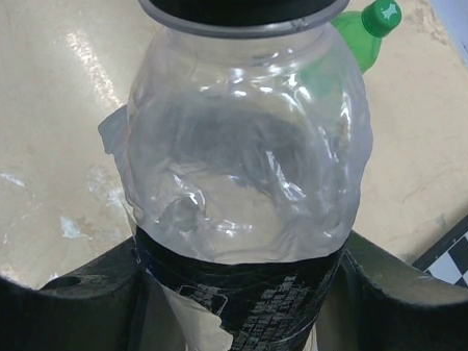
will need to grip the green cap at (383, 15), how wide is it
3.3 centimeters
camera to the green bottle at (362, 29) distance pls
37.4 centimeters
